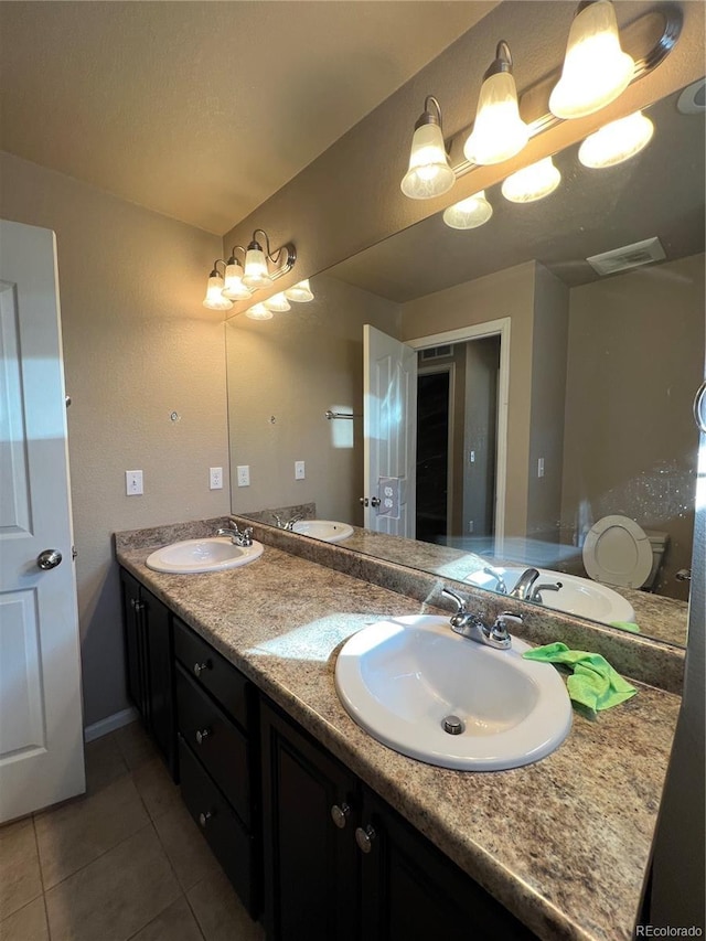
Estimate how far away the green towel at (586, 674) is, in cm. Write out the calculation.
Opposite edges: (524, 653), (636, 694)
Physical span ≈ 24.1 cm
Apparent span = √((636 − 524)² + (694 − 653)²) = 119 px
Focal length ≈ 400 px
Depth = focal length × physical span / apparent span = 400 × 24.1 / 119 = 81.0 cm
